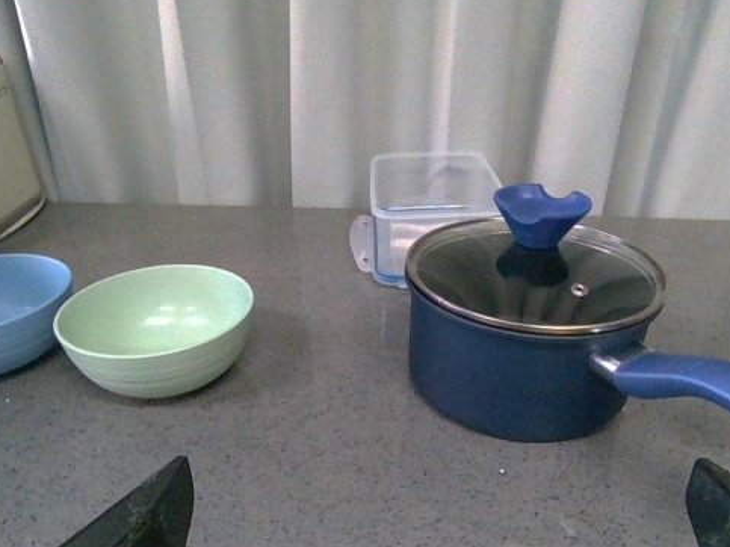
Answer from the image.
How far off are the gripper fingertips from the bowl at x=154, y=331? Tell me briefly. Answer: Approximately 42.7 centimetres.
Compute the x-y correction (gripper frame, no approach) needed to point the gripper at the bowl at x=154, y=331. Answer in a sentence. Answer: It's 18.9 centimetres to the left and 16.7 centimetres down.
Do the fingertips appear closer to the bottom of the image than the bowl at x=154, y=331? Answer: Yes.
